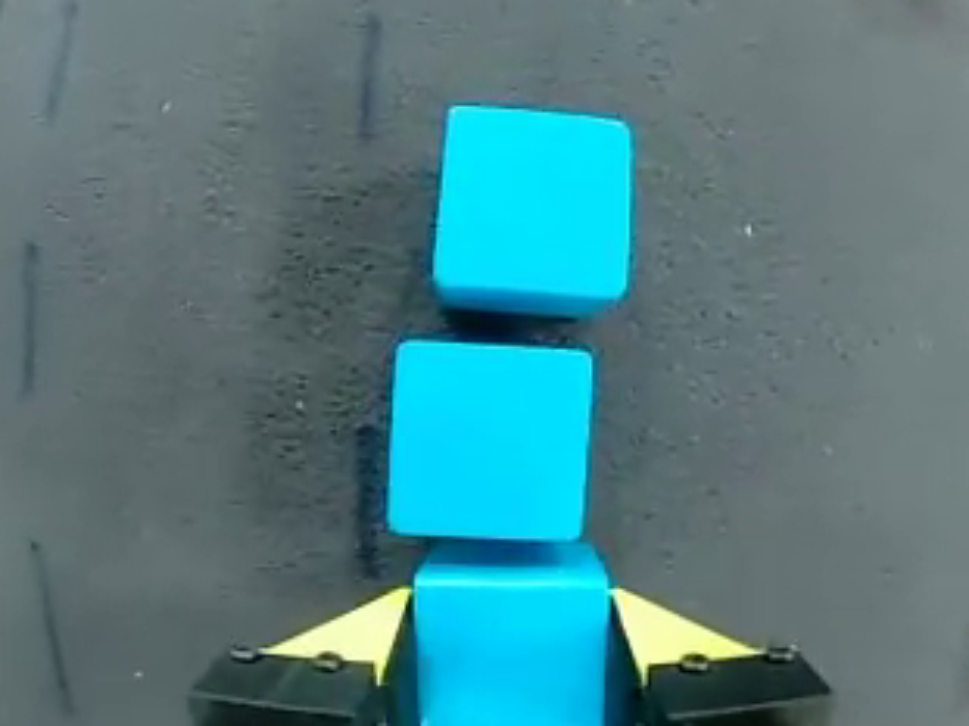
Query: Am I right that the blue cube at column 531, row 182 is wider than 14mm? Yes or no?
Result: yes
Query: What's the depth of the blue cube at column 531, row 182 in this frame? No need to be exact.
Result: 100mm
